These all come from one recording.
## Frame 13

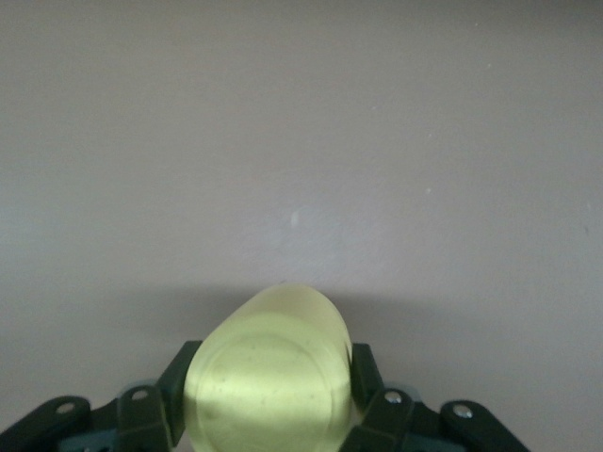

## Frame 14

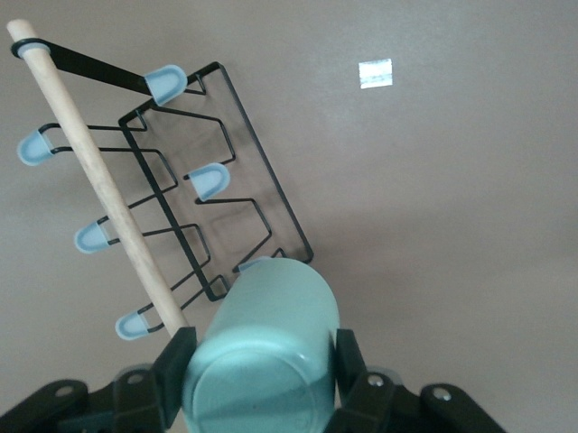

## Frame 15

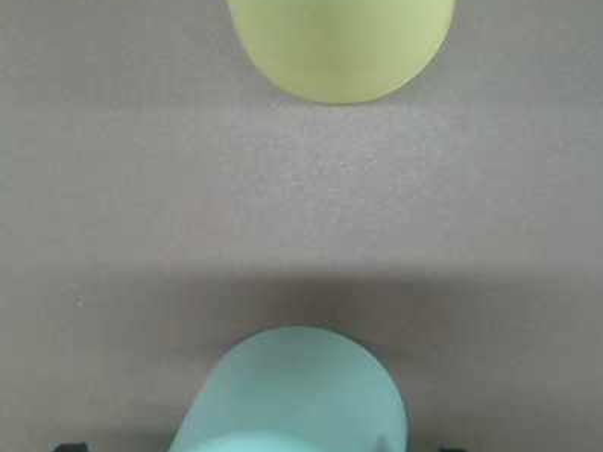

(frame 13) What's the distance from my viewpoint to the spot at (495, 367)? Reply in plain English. The spot at (495, 367) has a depth from the camera of 9.3 inches.
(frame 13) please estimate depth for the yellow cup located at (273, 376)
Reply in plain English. From where the picture was taken, the yellow cup located at (273, 376) is about 4.8 inches away.
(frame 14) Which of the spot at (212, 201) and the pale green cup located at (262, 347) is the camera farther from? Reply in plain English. Looking at the spot at (212, 201) and the pale green cup located at (262, 347), the one further back is the spot at (212, 201).
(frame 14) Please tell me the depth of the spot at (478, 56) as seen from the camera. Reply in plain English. The distance from the camera to the spot at (478, 56) comes out to 12.5 inches.
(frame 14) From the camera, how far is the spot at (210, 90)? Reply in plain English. The distance between the lens and the spot at (210, 90) is 14.3 inches.
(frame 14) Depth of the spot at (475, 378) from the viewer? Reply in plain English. The spot at (475, 378) appears at a camera distance of 14.9 inches.
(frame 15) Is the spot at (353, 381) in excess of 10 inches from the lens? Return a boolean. false
